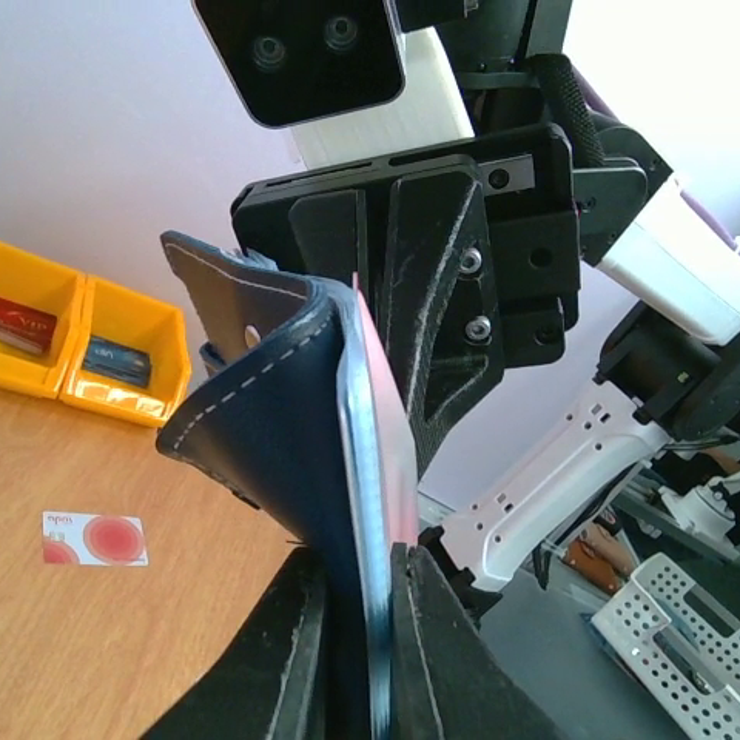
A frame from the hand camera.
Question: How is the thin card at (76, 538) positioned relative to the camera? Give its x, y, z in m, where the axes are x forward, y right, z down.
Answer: (0.505, -0.234, 0.146)

